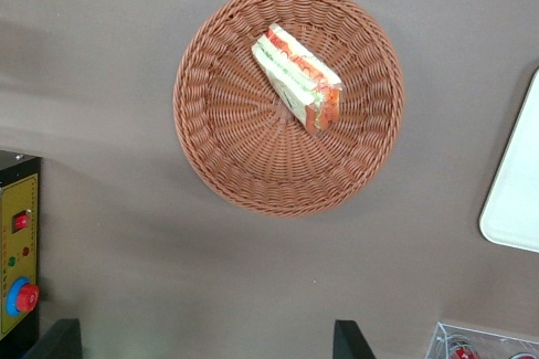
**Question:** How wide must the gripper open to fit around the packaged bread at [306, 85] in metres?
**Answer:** 0.063 m

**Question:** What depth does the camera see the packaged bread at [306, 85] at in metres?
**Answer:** 0.479 m

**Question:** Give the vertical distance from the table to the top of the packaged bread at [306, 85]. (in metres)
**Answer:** 0.130 m

